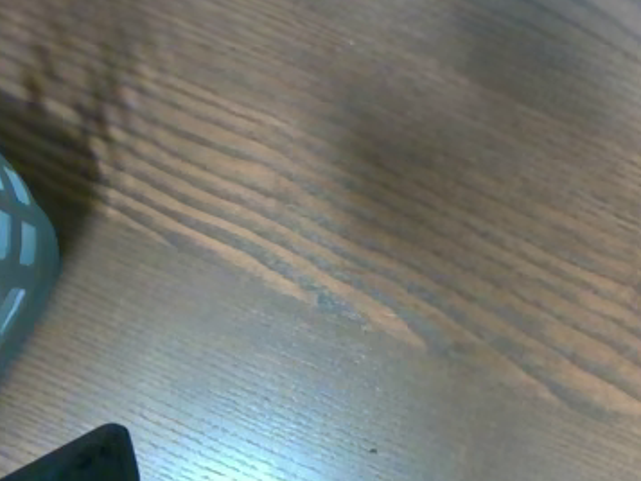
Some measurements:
(1) Taking 10 centimetres as the threshold, is the point at (289, 462) beyond it from the camera?
Solution: yes
(2) Could you estimate how far the point at (315, 74) is from the camera?
Solution: The point at (315, 74) lies at roughly 31.5 centimetres from the camera.
(3) how far away is the point at (607, 69) from the camera in this shot
Solution: The picture puts the point at (607, 69) at a depth of 30.6 centimetres.
(4) In three-dimensional space, how far apart are the point at (501, 65) and the point at (315, 74)?
Solution: A string stretched from the point at (501, 65) to the point at (315, 74) would measure 10.2 centimetres.
(5) how far away is the point at (501, 65) from the camera in this shot
Solution: From where the picture was taken, the point at (501, 65) is about 31.0 centimetres away.
